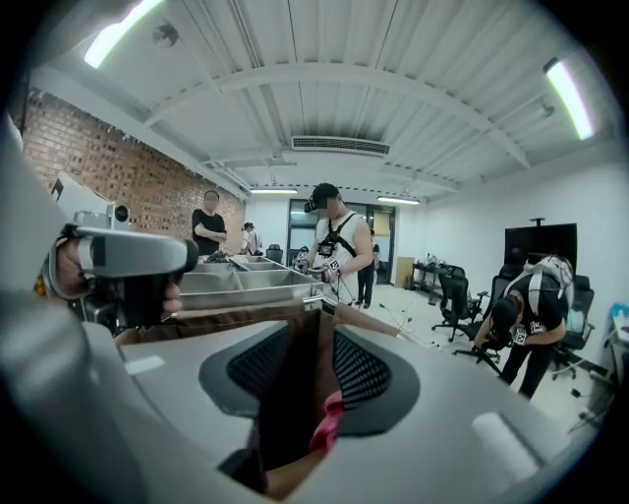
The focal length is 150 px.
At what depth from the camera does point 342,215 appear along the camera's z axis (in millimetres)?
973
